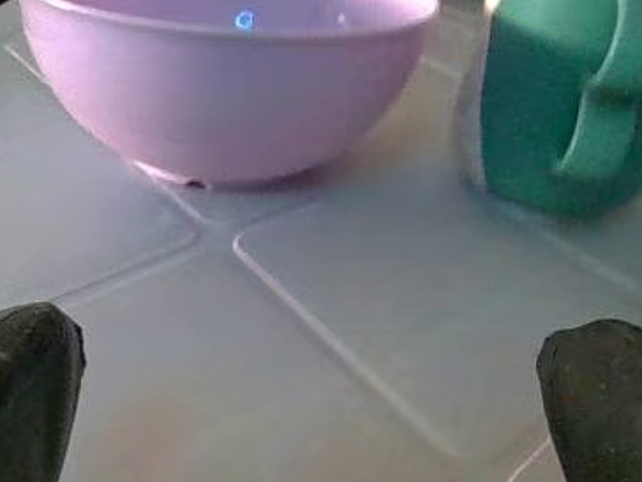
How far does the spot at (306, 433) lie from the point of view of this shot?
Answer: 15.0 cm
The spot at (387, 447) and the spot at (32, 398): which is further from the camera?
Answer: the spot at (387, 447)
If I'm looking through this camera, how far away is the spot at (418, 285)?
Answer: 21.1 cm
How far does the spot at (7, 435) sit from the spot at (32, 398)?
Answer: 0.8 cm
